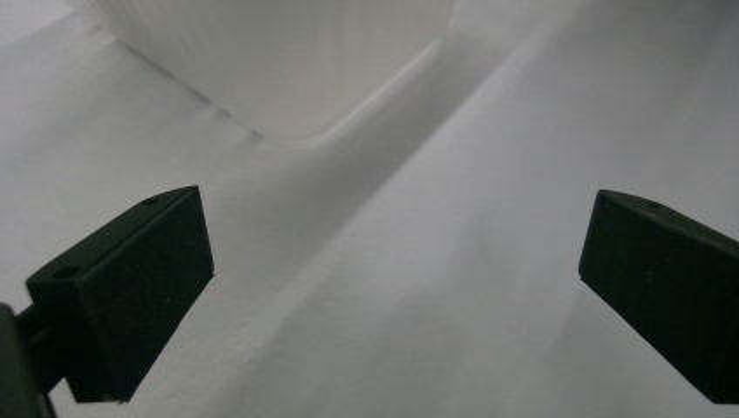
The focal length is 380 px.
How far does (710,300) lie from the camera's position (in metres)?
0.06

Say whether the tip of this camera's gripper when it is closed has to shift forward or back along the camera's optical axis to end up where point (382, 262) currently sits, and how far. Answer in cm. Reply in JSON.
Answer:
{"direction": "forward", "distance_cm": 3.0}

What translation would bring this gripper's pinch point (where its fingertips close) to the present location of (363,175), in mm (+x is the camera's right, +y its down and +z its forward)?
(-13, -17, 52)

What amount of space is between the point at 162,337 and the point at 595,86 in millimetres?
212

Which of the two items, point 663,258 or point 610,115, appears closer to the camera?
point 663,258

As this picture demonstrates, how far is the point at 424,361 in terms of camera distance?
121 mm

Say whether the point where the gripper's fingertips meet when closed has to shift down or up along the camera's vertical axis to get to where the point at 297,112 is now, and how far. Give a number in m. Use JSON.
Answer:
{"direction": "up", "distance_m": 0.043}

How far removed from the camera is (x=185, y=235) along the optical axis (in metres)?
0.07

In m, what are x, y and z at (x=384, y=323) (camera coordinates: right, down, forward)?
(0.005, 0.039, 0.129)

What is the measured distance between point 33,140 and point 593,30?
0.989 feet

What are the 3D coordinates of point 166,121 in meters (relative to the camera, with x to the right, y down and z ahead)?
(-0.101, -0.044, 0.187)

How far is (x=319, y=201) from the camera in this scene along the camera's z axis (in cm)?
15.7

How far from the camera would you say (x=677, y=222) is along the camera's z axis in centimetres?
7.1

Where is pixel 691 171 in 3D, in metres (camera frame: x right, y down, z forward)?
(0.136, -0.016, 0.159)

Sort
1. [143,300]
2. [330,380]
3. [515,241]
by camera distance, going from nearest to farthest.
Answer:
[143,300], [330,380], [515,241]

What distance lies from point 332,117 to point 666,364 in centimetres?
15.4

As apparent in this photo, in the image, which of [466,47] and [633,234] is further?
[466,47]

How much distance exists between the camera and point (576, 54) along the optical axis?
0.668 feet

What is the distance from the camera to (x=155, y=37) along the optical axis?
0.574ft

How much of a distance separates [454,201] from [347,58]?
72 mm

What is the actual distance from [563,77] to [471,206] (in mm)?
98

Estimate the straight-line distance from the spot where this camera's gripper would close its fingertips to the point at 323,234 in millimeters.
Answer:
47

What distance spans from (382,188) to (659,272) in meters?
0.10

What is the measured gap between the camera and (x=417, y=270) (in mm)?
139

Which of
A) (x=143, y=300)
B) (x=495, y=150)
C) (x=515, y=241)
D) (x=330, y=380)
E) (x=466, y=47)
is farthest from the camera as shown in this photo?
(x=466, y=47)

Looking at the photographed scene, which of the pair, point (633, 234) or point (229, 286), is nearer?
point (633, 234)

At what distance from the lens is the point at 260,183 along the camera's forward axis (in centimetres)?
16.3
